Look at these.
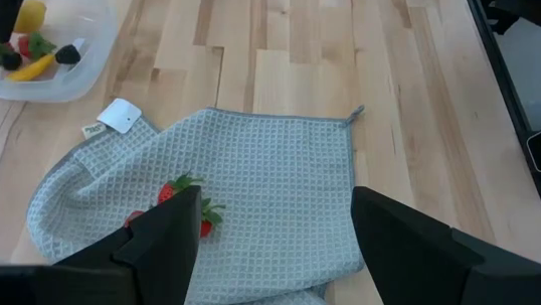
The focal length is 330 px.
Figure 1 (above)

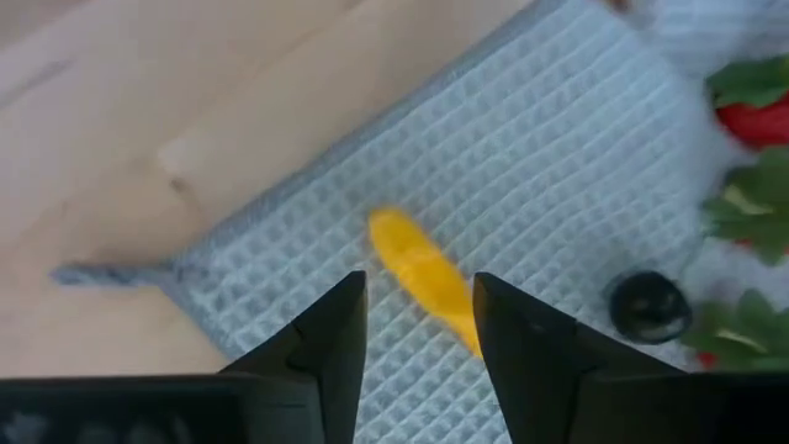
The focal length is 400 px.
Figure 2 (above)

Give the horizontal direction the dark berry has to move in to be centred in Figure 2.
Left.
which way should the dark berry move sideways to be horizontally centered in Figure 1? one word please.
Right.
